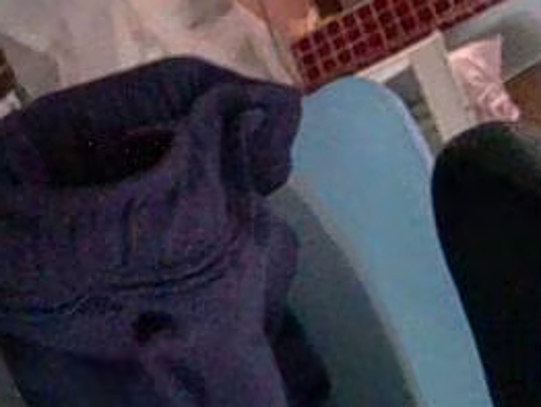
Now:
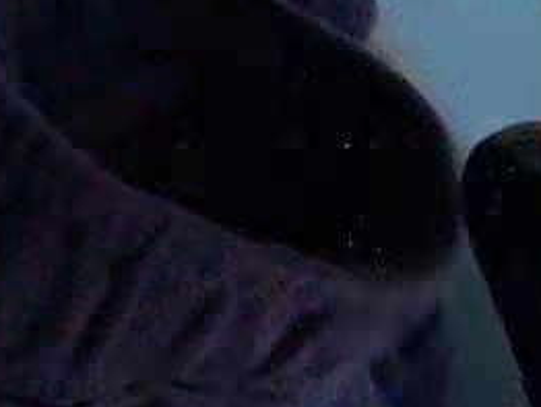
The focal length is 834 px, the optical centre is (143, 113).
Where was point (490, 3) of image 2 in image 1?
[384, 164]
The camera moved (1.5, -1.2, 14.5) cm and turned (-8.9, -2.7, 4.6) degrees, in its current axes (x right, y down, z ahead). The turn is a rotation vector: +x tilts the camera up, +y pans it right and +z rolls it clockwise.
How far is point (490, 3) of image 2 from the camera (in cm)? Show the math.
In image 1: (384, 164)
Lens distortion: small
With the camera's turn undone = (384, 164) rotated by (8.9, 2.7, -4.6) degrees = (427, 13)
Parallax in x = 427 - 490 = -63 px
Pixels from centre = 427 - 143 = 284 px
Depth = (focal length × move right - pixels from centre × move ahead) / parallax = (834 × 1.5 - 284 × 14.5) / (-63) = (1251 - 4118) / (-63) = -2867 / (-63) = 45.5 cm
